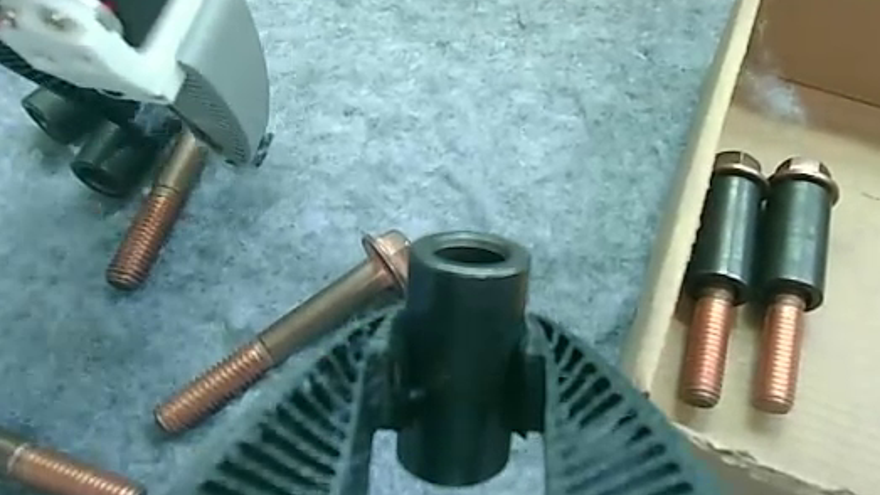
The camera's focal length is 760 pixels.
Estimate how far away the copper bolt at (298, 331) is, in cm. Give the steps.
Real size ≈ 7.2 cm
Edge pixels: (176, 432), (408, 243)
Size in pixels = √((408 − 176)² + (432 − 243)²) = 299 px
Depth = focal length × real size ÷ size in pixels = 760 × 7.2 ÷ 299 = 18.3 cm
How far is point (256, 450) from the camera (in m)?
0.090
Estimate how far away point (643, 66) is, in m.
0.266
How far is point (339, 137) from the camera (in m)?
0.241
